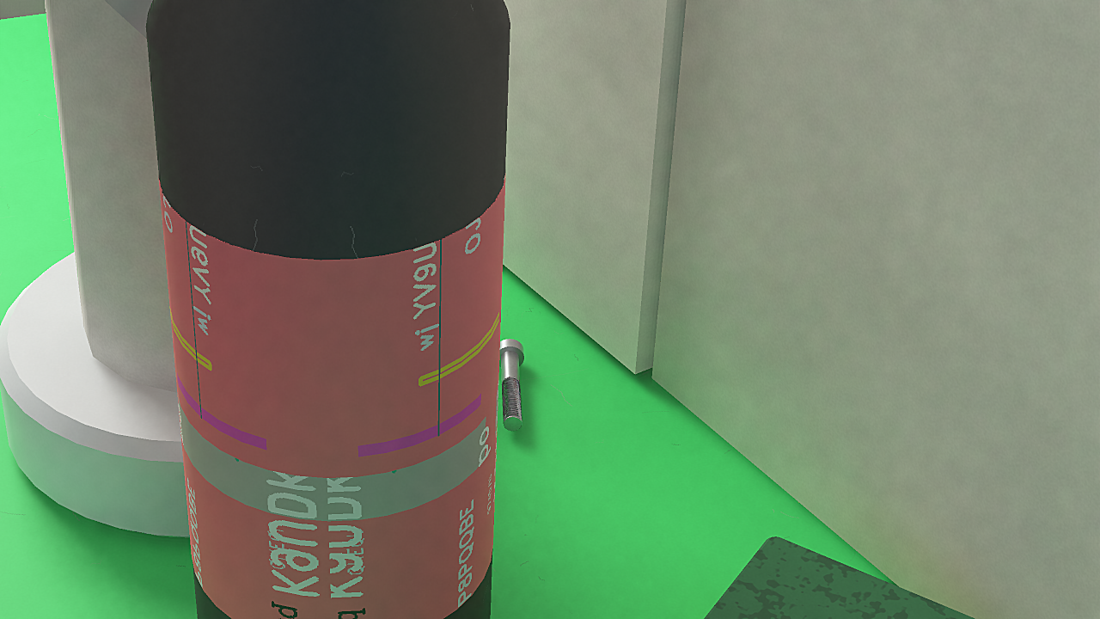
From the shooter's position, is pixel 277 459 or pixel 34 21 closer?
pixel 277 459

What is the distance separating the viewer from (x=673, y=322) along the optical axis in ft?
1.923

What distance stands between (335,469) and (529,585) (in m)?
0.124

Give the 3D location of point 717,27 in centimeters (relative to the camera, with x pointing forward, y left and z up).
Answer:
(52.3, -4.7, 7.9)

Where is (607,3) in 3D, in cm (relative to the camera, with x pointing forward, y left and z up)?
(55.3, -1.7, 9.0)

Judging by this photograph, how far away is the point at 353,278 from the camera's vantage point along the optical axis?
38.7 centimetres

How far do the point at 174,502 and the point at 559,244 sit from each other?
161 millimetres

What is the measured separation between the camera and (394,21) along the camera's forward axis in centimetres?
36.5

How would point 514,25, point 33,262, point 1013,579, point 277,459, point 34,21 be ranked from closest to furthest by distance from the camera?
point 277,459, point 1013,579, point 514,25, point 33,262, point 34,21

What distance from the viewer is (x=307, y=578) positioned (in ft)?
1.424

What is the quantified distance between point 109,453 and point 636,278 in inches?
6.71

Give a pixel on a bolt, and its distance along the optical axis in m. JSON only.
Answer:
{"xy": [511, 383], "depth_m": 0.590}

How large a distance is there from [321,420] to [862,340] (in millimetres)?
170

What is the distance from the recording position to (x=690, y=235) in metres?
0.564

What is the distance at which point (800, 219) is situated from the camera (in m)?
0.517

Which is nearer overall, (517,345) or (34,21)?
(517,345)

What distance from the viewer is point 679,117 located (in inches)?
21.68

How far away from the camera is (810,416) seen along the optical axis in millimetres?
541
